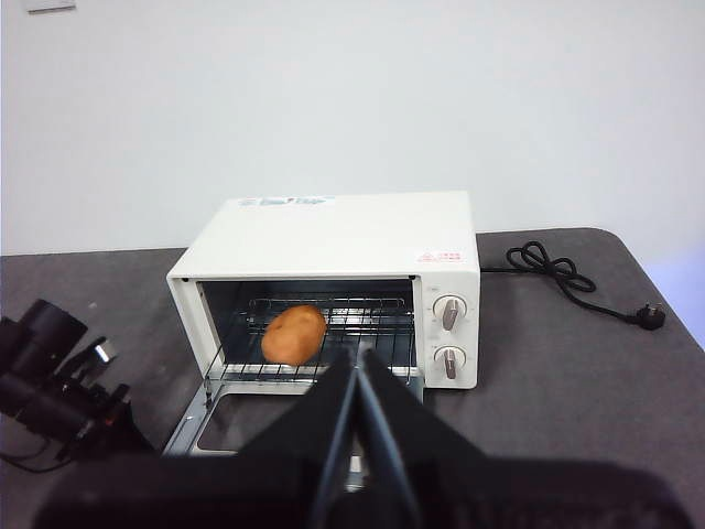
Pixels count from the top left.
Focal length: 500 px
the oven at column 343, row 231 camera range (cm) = 63.4
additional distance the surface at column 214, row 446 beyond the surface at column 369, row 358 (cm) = 49.8
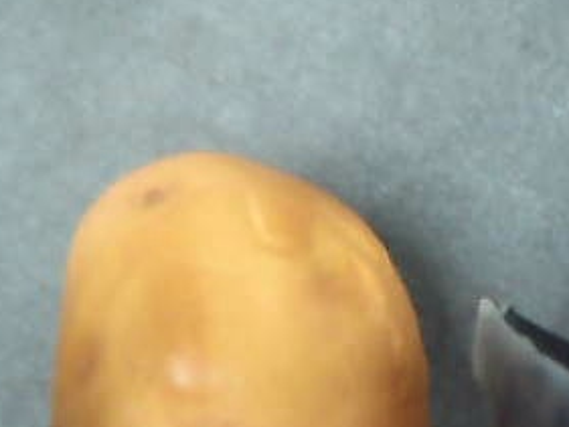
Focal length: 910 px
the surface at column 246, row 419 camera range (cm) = 11.9
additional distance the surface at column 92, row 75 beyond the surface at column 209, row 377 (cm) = 9.5
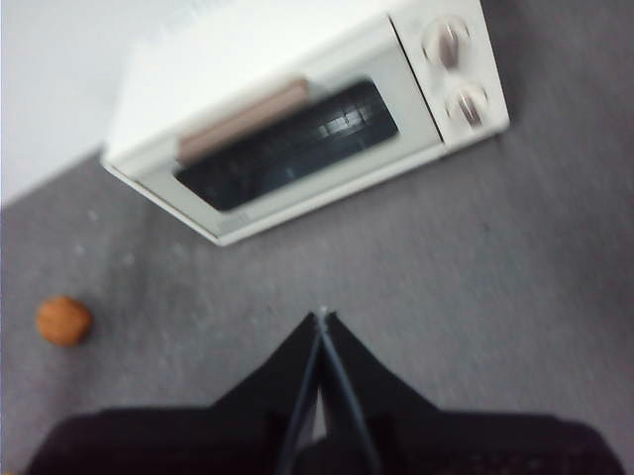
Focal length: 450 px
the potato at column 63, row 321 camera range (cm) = 60.3
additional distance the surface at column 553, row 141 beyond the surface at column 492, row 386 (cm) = 8.2
